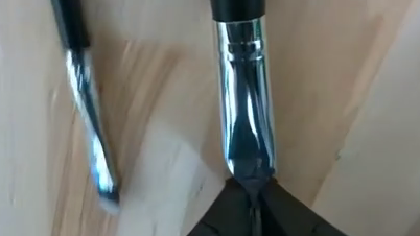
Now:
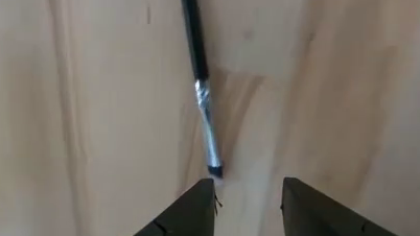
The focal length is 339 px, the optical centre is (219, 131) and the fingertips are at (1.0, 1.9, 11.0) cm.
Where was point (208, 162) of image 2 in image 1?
[96, 184]
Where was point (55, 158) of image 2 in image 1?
out of view
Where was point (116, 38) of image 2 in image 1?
out of view
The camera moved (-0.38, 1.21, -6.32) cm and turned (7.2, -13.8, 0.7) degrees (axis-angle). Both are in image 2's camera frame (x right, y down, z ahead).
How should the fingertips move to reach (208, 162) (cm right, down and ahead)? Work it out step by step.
Match in image 1: (96, 184)
Lens distortion: small
Corrected for the turn = (96, 184) rotated by (-7.2, 13.8, -0.7) degrees = (181, 226)
Disparity in y = 226 - 162 = 64 px
Pixels from centre = 226 - 131 = 95 px
Depth = (focal length * move down - pixels from centre * move ahead) / disparity = (339 * 1.21 - 95 * (-6.32)) / 64 = (410.19 - (-600.4)) / 64 = 1010.59 / 64 = 15.8 cm
Right of the camera = (x - centre x) * depth / focal length = (208 - 219) * 15.8 / 339 = -0.5 cm
Down from the camera = (y - centre y) * depth / focal length = (162 - 131) * 15.8 / 339 = 1.4 cm
From the fingertips = (right, down, depth) - fingertips = (-0.5, 1.4, 15.8) - (1.0, 1.9, 11.0) = (-1.5, -0.5, 4.8) cm
Is that point where the fingertips would close? no
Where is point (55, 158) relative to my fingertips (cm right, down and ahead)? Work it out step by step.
Match in image 1: out of view, so can't triangulate
Estimated depth ≈ 17.1 cm
Right of the camera = (x - centre x) * depth / focal length = (55 - 219) * 17.1 / 339 = -8.3 cm
Down from the camera = (y - centre y) * depth / focal length = (158 - 131) * 17.1 / 339 = 1.4 cm
From the fingertips = (right, down, depth) - fingertips = (-8.3, 1.4, 17.1) - (1.0, 1.9, 11.0) = (-9.3, -0.5, 6.1) cm
Is that point where the fingertips would close? no
